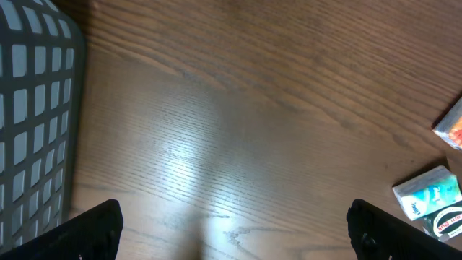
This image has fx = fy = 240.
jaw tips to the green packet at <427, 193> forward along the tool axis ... 0.183 meters.
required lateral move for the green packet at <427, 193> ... Right.
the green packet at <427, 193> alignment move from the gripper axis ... Right: 0.275 meters; down: 0.151 meters.
